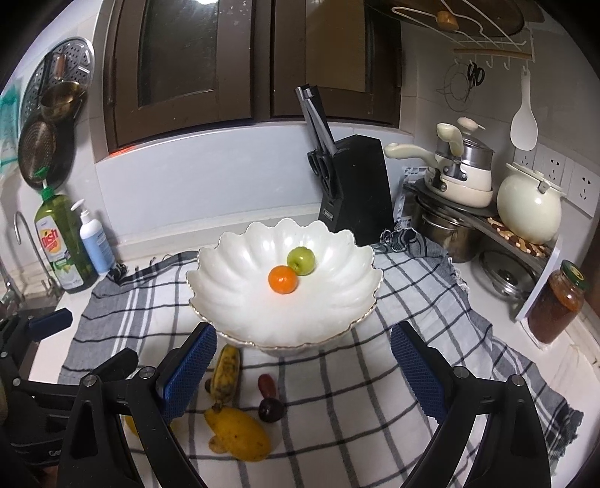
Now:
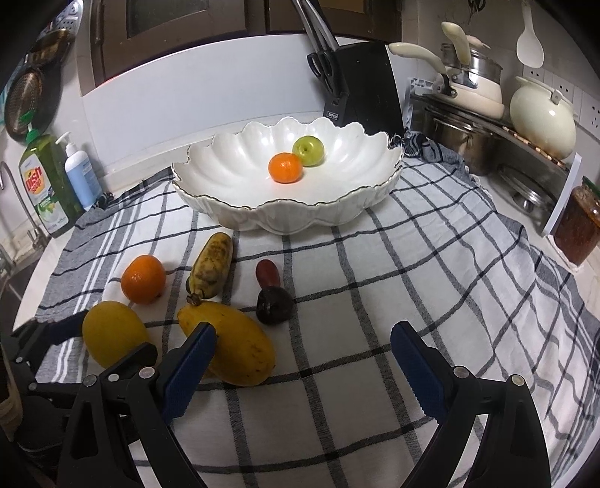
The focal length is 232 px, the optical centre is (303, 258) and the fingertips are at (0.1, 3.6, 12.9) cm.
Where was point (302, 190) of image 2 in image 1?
[296, 302]
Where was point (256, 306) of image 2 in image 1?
[258, 408]
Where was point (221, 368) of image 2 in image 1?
[235, 452]
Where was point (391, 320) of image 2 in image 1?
[354, 421]
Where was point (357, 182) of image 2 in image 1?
[343, 296]
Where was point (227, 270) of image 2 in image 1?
[237, 381]
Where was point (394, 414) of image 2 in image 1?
[350, 485]
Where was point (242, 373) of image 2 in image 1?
[249, 456]
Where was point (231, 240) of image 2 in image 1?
[238, 352]
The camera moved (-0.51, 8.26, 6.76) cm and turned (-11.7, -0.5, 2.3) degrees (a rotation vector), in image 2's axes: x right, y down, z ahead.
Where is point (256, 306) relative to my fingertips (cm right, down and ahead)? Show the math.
Match in image 1: (258, 408)
Lens distortion: too large to triangulate
Depth ≈ 16.8 cm
Right of the camera ≈ -3.5 cm
Down from the camera ≈ 3.6 cm
From the fingertips = (right, down, depth) - fingertips = (-3.5, 3.6, 16.8) - (0.1, 3.6, 12.9) = (-3.6, 0.0, 3.9) cm
Would closing now pinch that exact spot? no
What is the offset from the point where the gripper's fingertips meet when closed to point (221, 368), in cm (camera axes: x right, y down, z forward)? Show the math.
Match in image 1: (235, 452)
Lens distortion: too large to triangulate
Depth ≈ 11.3 cm
Right of the camera ≈ -4.6 cm
Down from the camera ≈ 6.1 cm
From the fingertips = (right, down, depth) - fingertips = (-4.6, 6.1, 11.3) - (0.1, 3.6, 12.9) = (-4.7, 2.5, -1.6) cm
Would closing now pinch that exact spot? no
